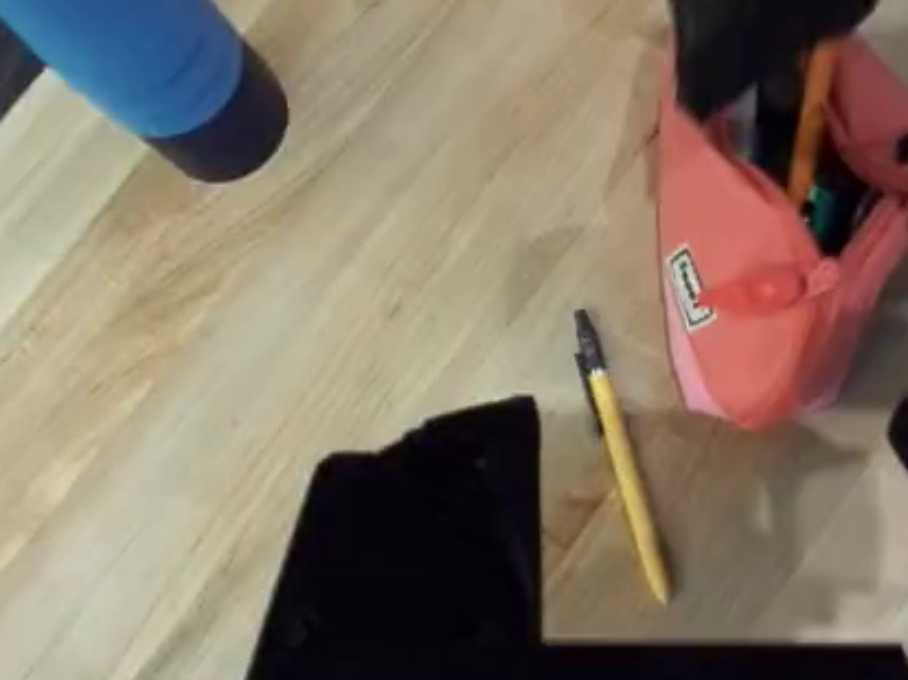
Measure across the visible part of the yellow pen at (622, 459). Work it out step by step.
True size ≈ 14.7 cm
Opposite edges: (576, 313), (667, 601)
Size in the image = sqrt((667 - 576)^2 + (601 - 313)^2) = 302 px
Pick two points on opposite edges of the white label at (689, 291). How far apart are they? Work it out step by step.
True size ≈ 3.7 cm
Opposite edges: (674, 252), (702, 326)
Size in the image = sqrt((702 - 674)^2 + (326 - 252)^2) = 79 px
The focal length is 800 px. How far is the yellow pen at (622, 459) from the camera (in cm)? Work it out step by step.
Depth = focal length * true size / size in the image = 800 * 14.7 / 302 = 38.9 cm
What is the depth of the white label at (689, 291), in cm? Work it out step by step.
Depth = focal length * true size / size in the image = 800 * 3.7 / 79 = 37.5 cm
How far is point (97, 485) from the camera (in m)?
0.418
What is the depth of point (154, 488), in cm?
41.5
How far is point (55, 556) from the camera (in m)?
0.413
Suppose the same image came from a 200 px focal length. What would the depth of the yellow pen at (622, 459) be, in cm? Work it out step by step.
Depth = focal length * true size / size in the image = 200 * 14.7 / 302 = 9.7 cm
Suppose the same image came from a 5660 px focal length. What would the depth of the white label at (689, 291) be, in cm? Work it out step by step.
Depth = focal length * true size / size in the image = 5660 * 3.7 / 79 = 265.1 cm
